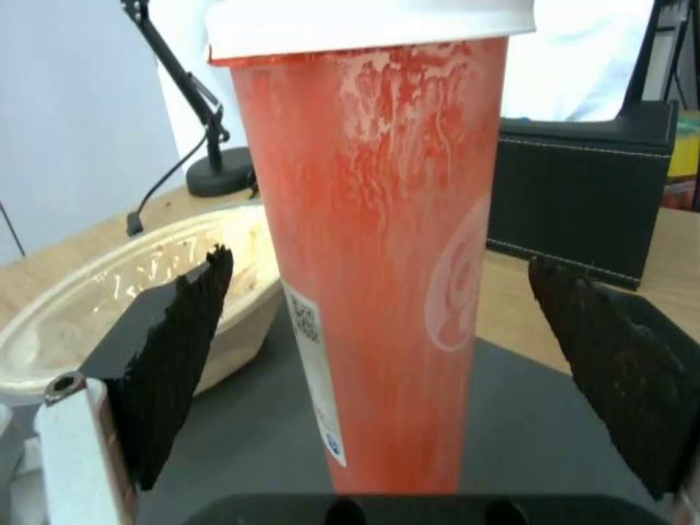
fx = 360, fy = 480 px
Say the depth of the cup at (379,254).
approx. 88mm
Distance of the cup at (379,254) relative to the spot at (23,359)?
approx. 242mm
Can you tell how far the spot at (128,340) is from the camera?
approx. 78mm
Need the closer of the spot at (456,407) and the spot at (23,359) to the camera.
the spot at (456,407)
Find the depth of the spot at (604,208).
approx. 293mm
